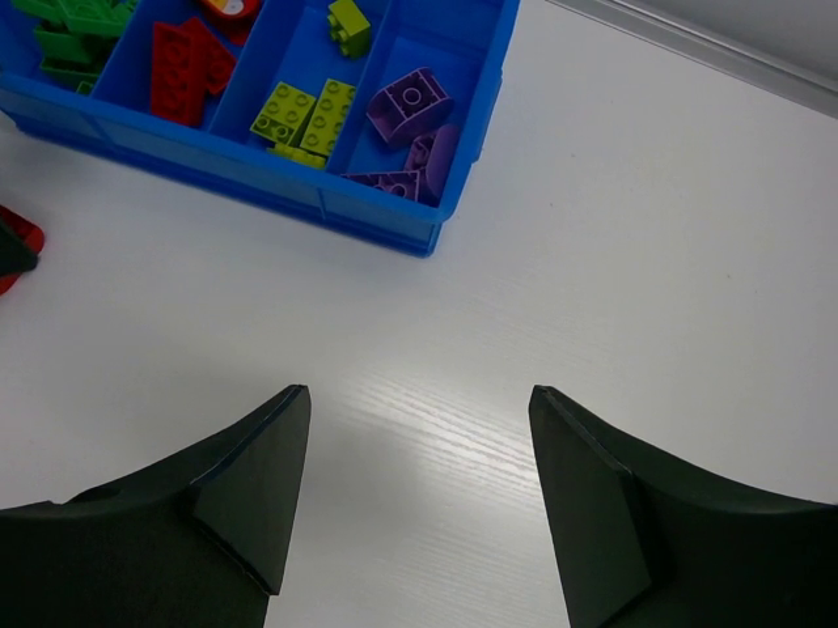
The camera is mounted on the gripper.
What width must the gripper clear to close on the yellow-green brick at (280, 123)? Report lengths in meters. 0.034 meters
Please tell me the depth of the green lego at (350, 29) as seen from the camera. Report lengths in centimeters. 39.7 centimeters
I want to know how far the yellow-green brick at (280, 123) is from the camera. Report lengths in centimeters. 38.8 centimeters
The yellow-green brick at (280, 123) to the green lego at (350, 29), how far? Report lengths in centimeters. 9.3 centimeters
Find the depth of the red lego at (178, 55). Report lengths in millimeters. 369 millimeters
